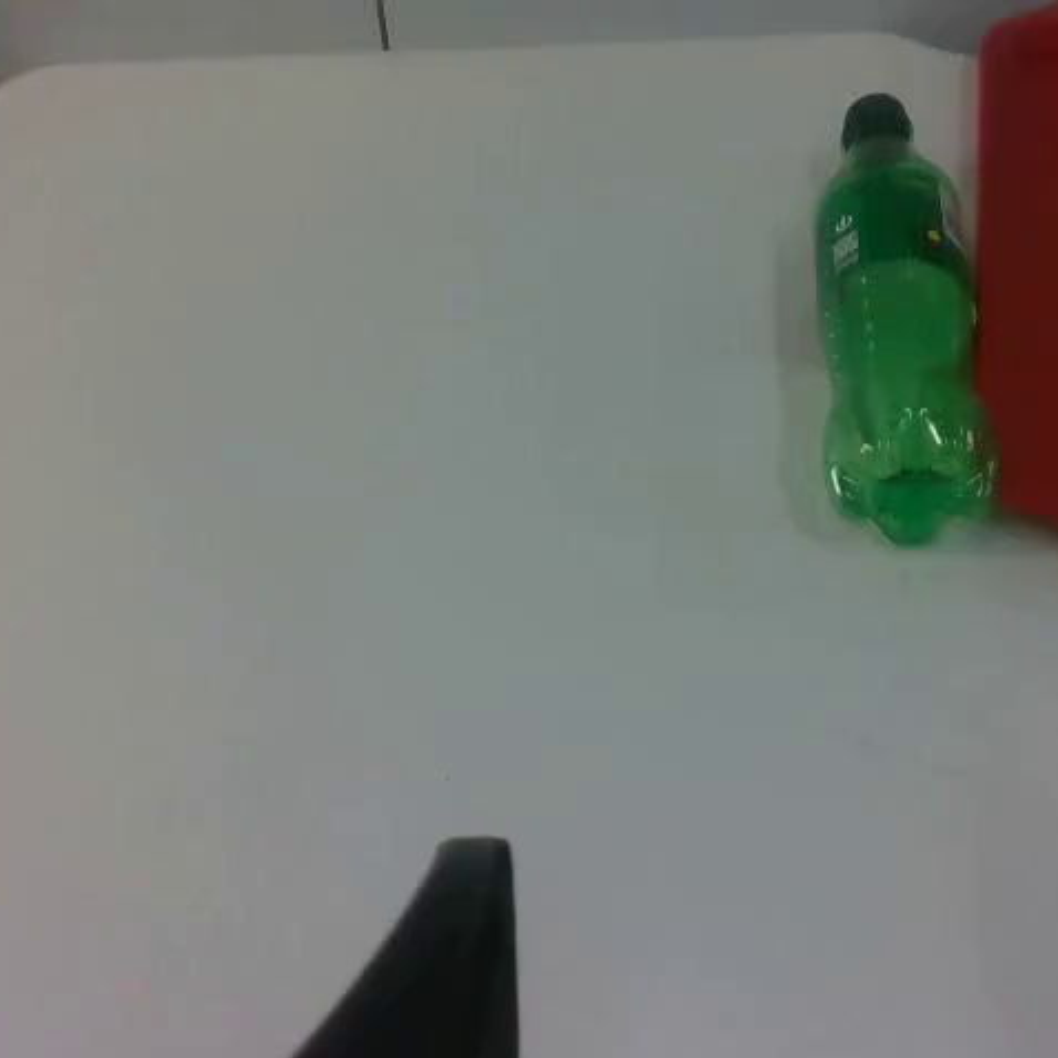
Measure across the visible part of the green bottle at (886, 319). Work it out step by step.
Actual span ≈ 5.7 cm
Edge pixels: (823, 322), (974, 315)
Span in pixels = √((974 − 823)² + (322 − 315)²) = 151 px
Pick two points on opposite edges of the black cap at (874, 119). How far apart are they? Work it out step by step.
Actual span ≈ 2.8 cm
Edge pixels: (843, 124), (906, 115)
Span in pixels = √((906 − 843)² + (124 − 115)²) = 64 px
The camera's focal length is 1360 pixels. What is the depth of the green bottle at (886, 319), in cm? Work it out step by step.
Depth = focal length × actual span / span in pixels = 1360 × 5.7 / 151 = 51.3 cm
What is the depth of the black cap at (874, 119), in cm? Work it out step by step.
Depth = focal length × actual span / span in pixels = 1360 × 2.8 / 64 = 59.5 cm
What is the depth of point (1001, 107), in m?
0.672
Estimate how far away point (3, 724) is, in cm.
47.3
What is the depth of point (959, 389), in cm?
49.8
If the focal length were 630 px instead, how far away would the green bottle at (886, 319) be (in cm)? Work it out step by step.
Depth = focal length × actual span / span in pixels = 630 × 5.7 / 151 = 23.8 cm
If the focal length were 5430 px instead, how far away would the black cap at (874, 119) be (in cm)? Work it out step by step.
Depth = focal length × actual span / span in pixels = 5430 × 2.8 / 64 = 237.6 cm
